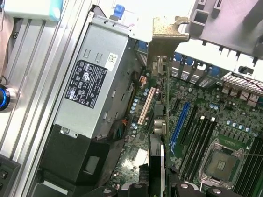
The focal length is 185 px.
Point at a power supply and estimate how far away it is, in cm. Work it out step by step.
Position in the image: (95, 91)
Opposite edges: (81, 134), (121, 25)
Size in the image = sqrt((121 - 81)^2 + (134 - 25)^2) = 116 px
True size ≈ 17.5 cm
Depth = focal length * true size / size in the image = 185 * 17.5 / 116 = 27.9 cm
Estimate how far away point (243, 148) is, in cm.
39.1
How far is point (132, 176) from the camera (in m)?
0.416
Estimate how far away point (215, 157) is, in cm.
39.6
